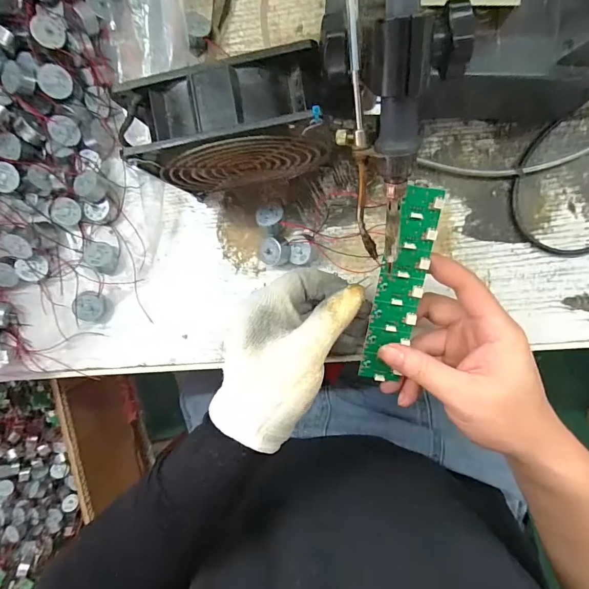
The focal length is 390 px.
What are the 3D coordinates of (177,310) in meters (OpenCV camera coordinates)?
(-0.103, 0.014, 0.343)

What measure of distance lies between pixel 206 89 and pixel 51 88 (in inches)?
7.18

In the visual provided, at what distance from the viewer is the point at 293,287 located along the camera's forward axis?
0.267 meters

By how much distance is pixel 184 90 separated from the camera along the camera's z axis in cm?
21.5

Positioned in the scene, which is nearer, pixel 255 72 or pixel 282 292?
pixel 255 72

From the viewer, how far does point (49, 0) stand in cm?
30.7

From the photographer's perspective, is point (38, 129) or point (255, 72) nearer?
point (255, 72)

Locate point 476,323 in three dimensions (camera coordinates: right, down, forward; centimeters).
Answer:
(12.1, 1.9, 25.7)

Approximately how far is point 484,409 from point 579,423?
3.042 feet

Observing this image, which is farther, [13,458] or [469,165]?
[13,458]

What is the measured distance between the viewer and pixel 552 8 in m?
0.238

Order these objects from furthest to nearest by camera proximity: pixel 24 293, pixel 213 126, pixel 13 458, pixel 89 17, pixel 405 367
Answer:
pixel 13 458 > pixel 24 293 > pixel 89 17 > pixel 405 367 > pixel 213 126

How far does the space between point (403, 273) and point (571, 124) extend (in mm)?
190

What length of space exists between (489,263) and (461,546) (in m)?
0.217

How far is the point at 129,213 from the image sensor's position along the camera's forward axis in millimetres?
338

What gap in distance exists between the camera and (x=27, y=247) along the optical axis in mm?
323

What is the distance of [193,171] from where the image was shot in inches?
10.27

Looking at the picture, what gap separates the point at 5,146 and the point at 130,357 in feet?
0.661

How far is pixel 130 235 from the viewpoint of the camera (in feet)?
1.116

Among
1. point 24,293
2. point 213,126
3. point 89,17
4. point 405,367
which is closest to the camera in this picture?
point 213,126

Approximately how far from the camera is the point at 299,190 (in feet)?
1.086

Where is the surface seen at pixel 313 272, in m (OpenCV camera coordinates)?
(0.014, -0.016, 0.274)

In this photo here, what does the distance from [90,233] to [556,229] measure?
1.285ft
